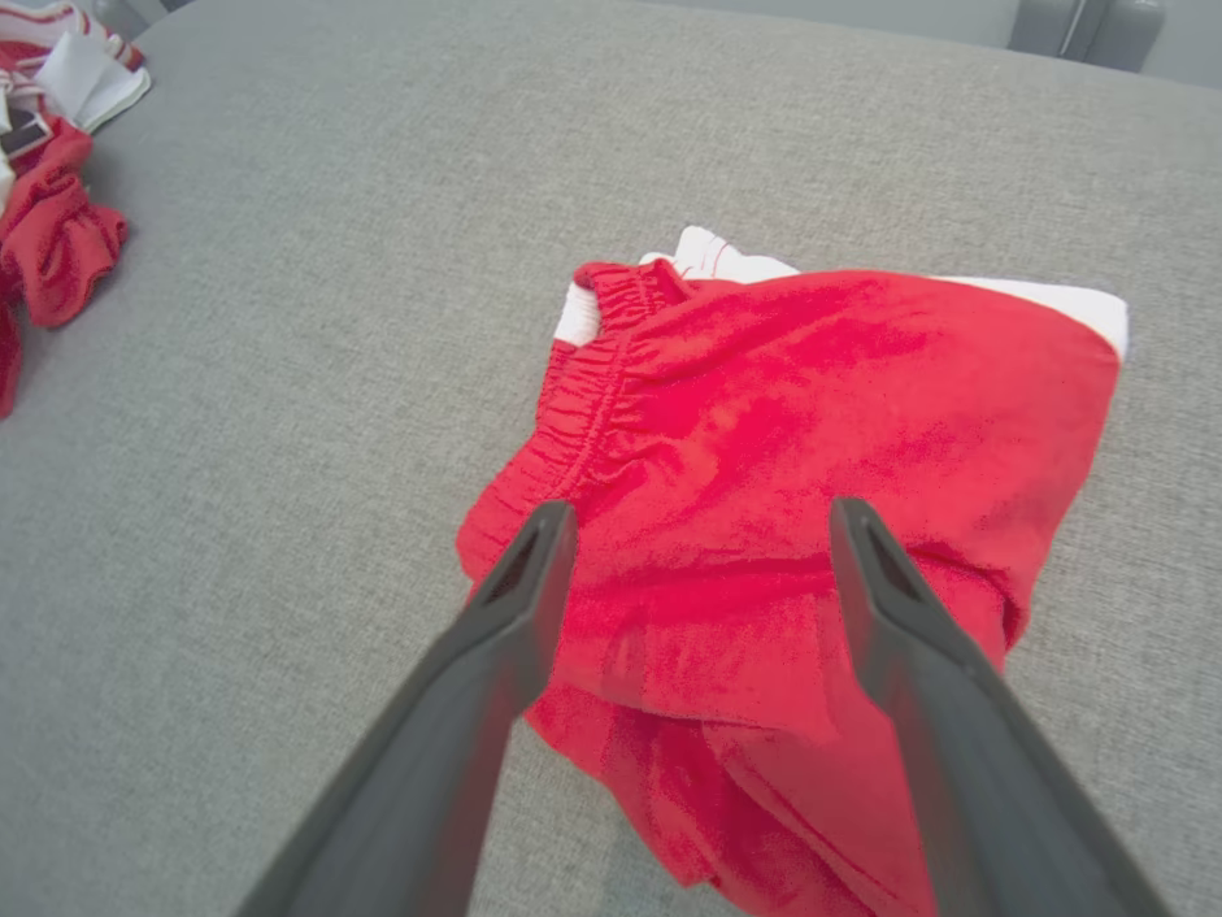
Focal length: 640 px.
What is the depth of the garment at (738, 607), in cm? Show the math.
Actual size ≈ 16.0 cm
Edge pixels: (656, 855), (849, 272)
Size in the image = sqrt((849 - 656)^2 + (855 - 272)^2) = 614 px
Distance = focal length * actual size / size in the image = 640 * 16.0 / 614 = 16.7 cm
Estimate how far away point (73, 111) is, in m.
0.346
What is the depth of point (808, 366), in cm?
17.5
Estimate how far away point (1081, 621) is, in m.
0.183
